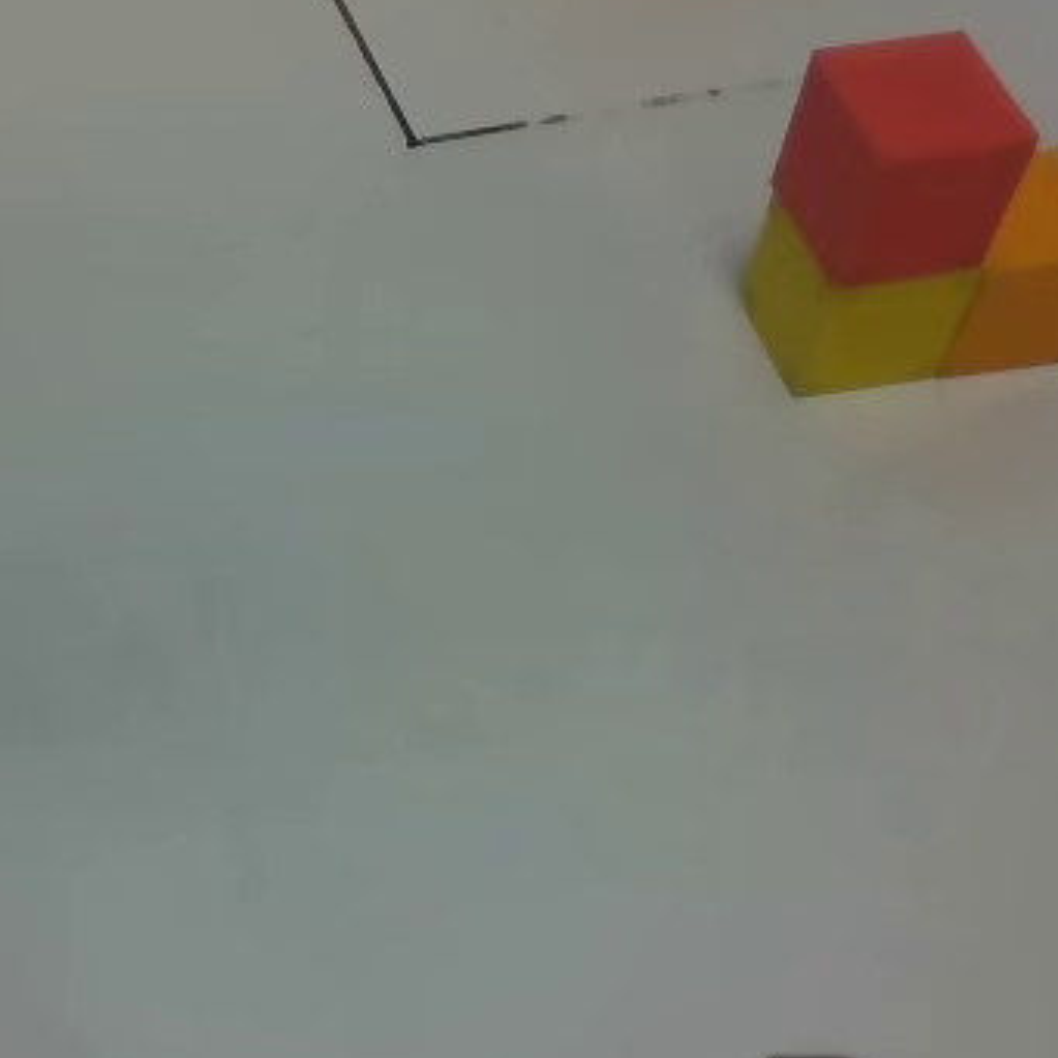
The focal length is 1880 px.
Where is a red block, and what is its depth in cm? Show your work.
Position in the image: (910, 144)
Edge pixels: (772, 177), (1036, 139)
Size in the image = √((1036 - 772)² + (177 - 139)²) = 267 px
Real size ≈ 6.5 cm
Distance from the camera = focal length × real size / size in the image = 1880 × 6.5 / 267 = 45.8 cm
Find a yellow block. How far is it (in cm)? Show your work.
Position in the image: (888, 330)
Edge pixels: (745, 284), (945, 353)
Size in the image = √((945 - 745)² + (353 - 284)²) = 212 px
Real size ≈ 5.4 cm
Distance from the camera = focal length × real size / size in the image = 1880 × 5.4 / 212 = 47.9 cm
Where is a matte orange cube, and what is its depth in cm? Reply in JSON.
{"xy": [1053, 259], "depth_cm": 45.2}
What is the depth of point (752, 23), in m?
0.565
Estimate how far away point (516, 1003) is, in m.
0.366
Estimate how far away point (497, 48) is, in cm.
55.6
